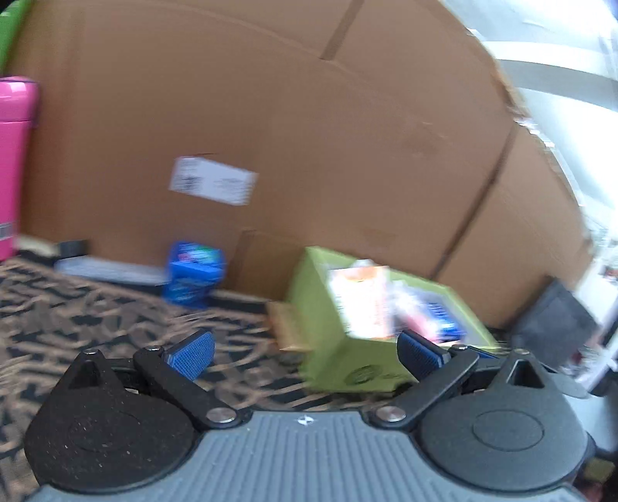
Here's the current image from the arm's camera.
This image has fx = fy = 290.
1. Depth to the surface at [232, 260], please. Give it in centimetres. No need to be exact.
Approx. 32 centimetres
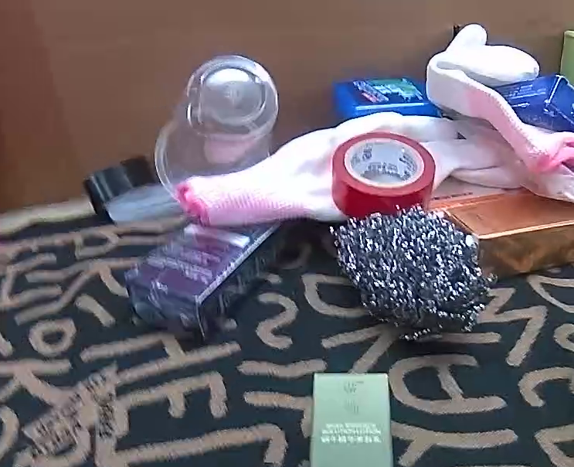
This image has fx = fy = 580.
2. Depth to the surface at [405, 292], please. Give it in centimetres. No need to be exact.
Approx. 19 centimetres
